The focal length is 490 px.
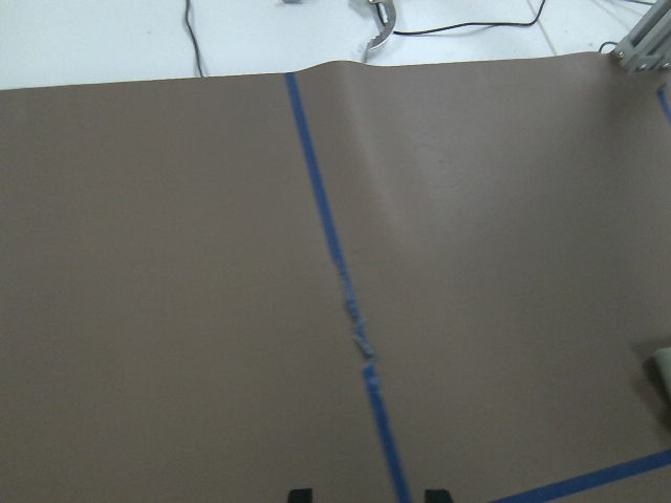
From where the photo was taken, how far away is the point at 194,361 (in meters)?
0.351

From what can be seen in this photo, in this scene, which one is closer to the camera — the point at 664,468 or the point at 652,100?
the point at 664,468

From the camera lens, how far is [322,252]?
0.400 meters

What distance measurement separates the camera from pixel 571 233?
440 millimetres

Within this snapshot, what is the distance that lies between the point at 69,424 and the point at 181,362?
8.0 centimetres

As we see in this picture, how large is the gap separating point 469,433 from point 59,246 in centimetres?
33.8

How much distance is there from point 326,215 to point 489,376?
0.184m

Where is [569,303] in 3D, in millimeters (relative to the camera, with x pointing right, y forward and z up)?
(197, 411, -41)

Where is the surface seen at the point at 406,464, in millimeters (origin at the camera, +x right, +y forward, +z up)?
(49, 343, -148)

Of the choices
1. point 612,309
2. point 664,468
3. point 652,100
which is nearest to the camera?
point 664,468

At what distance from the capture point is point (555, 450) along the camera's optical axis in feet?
1.187

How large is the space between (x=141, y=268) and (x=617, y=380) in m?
0.385

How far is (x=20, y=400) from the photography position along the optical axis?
32.5 cm

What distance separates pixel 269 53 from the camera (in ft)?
1.999

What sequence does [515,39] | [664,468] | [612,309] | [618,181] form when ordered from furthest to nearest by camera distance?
[515,39]
[618,181]
[612,309]
[664,468]

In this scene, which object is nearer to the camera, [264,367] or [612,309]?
[264,367]

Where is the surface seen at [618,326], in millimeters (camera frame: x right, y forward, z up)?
(237, 409, -61)

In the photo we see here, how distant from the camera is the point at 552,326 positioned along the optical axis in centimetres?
40.1

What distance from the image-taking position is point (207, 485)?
1.053 ft

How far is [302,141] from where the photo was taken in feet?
1.445

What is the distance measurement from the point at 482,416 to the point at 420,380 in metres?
0.052

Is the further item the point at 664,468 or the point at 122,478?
the point at 664,468

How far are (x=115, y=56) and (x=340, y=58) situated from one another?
270mm
